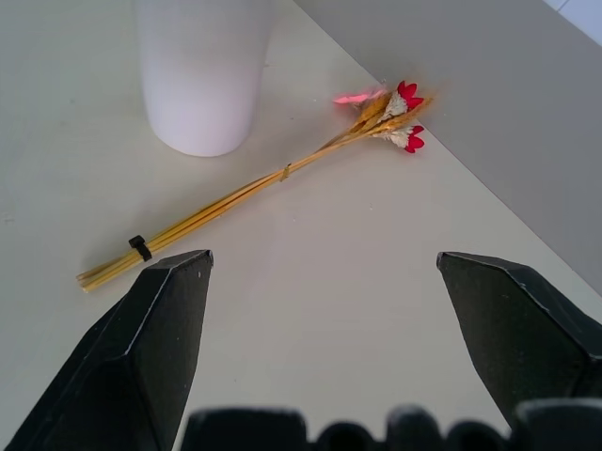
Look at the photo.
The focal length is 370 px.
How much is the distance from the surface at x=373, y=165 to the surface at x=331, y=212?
6.9 centimetres
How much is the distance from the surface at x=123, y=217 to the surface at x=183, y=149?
6.4 centimetres
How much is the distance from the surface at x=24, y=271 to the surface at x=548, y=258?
40.8 centimetres
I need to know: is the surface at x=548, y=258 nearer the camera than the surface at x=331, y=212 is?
Nope
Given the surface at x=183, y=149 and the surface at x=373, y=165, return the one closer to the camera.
The surface at x=183, y=149
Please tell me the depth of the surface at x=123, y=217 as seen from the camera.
23.9 centimetres
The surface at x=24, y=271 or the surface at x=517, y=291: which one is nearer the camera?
The surface at x=517, y=291
